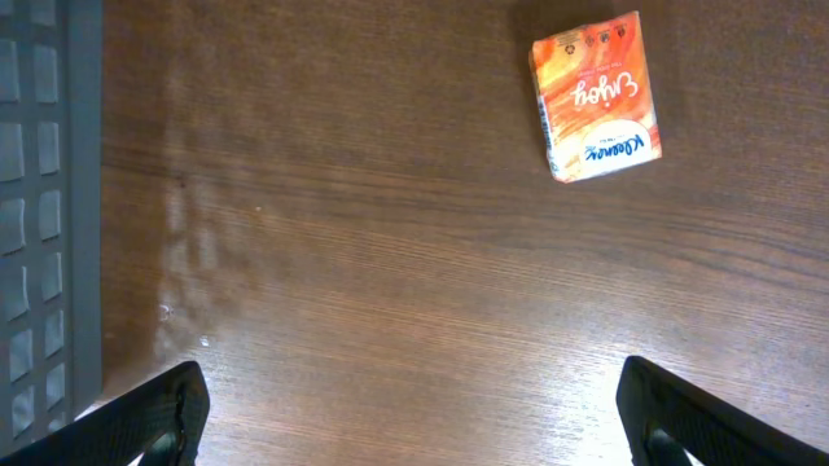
Not the length, the width: how wide is the orange packet at [596, 96]? Answer: ~0.055 m
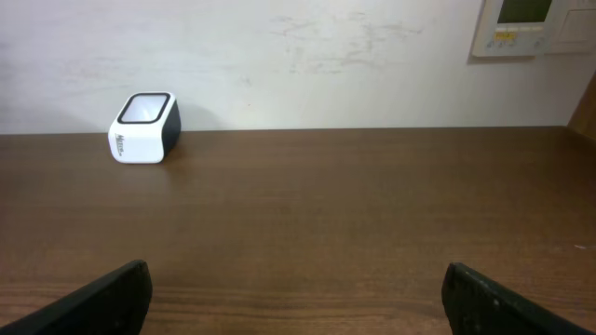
Not the length, the width: how wide is the scanner at [144, 127]? Answer: ~0.116 m
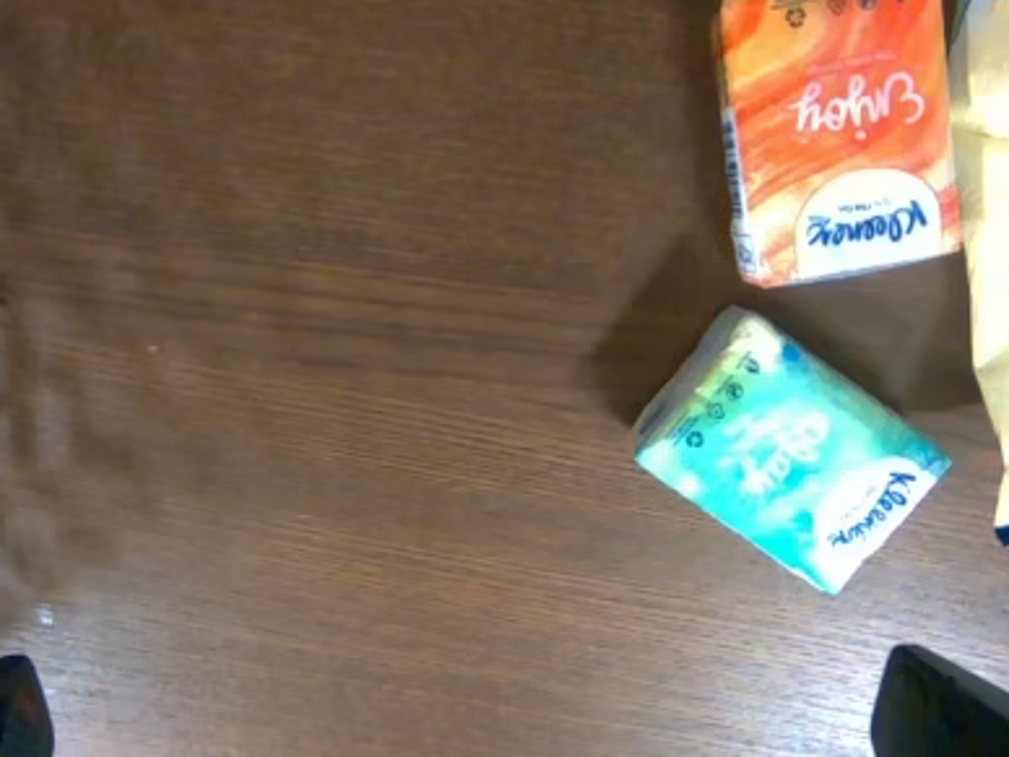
Not the length, the width: how wide is the teal packet at [791, 453]? Answer: ~0.053 m
